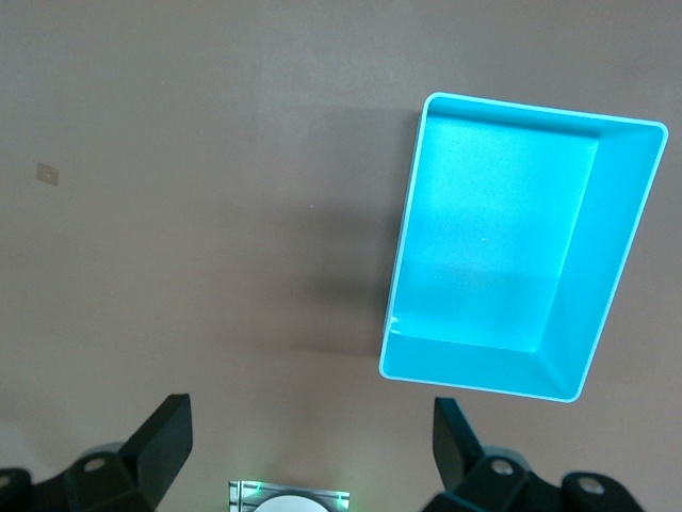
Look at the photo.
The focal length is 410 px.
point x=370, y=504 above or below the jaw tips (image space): Below
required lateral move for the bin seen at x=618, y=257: Right
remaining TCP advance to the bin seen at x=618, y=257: 28 centimetres
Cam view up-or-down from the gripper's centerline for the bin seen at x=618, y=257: Up
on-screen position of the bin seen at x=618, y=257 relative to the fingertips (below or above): Above
